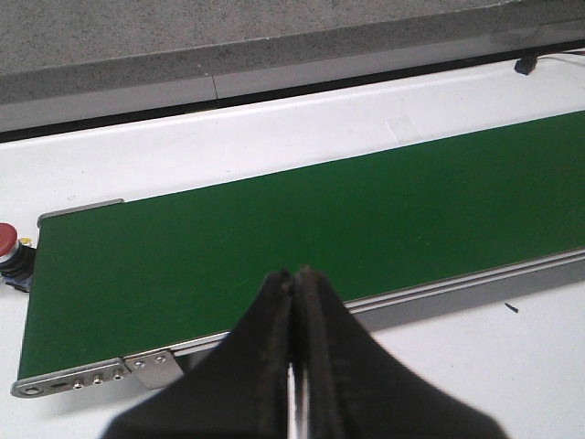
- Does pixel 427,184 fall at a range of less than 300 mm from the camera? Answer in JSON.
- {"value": false}
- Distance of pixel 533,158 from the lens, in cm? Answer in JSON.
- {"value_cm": 42.7}
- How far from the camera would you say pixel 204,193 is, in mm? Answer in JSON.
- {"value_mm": 424}
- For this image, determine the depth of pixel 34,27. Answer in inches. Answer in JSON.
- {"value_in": 22.1}
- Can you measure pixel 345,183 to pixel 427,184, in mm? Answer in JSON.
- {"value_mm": 75}
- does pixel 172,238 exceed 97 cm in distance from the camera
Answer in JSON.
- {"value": false}
